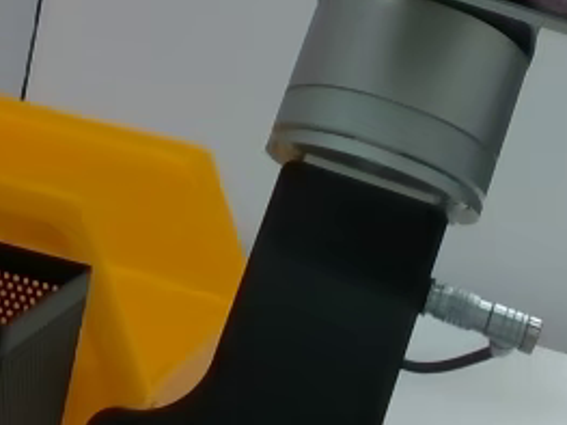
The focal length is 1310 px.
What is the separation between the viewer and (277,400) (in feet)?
0.96

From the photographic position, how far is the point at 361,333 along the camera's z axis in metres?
0.29

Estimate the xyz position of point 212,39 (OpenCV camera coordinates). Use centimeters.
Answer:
(-4.7, -11.5, 86.9)

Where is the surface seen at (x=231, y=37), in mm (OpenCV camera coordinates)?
(-34, -116, 866)

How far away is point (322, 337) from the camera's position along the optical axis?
295mm

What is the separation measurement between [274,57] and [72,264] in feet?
1.56

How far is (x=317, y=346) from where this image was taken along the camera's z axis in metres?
0.29

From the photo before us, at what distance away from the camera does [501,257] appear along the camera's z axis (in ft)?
2.81

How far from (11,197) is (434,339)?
0.39m

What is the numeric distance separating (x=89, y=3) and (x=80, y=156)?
335 millimetres

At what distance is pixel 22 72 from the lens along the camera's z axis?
2.957 feet

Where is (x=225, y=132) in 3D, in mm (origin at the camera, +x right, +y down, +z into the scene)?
(-39, -54, 879)

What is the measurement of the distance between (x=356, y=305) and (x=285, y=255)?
0.063 feet

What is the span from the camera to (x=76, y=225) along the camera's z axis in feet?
1.43

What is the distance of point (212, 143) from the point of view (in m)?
0.88

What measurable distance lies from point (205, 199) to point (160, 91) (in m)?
0.33

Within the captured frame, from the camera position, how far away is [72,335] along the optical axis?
39.8 centimetres
